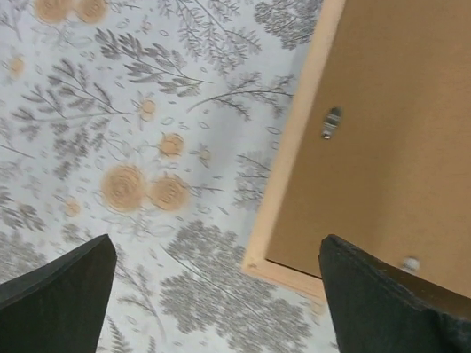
To center on the floral desk cloth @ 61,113, the arm must translate left.
The approach-axis offset between the TCP and the brown board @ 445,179 is 0.10 m.
Depth-wise, along the approach, the small metal clip @ 335,113 lies in front of the fingers by 0.14 m.
The approach depth from the fingertips to the floral desk cloth is about 0.19 m.
From the hand's current position, the brown board is to the right.
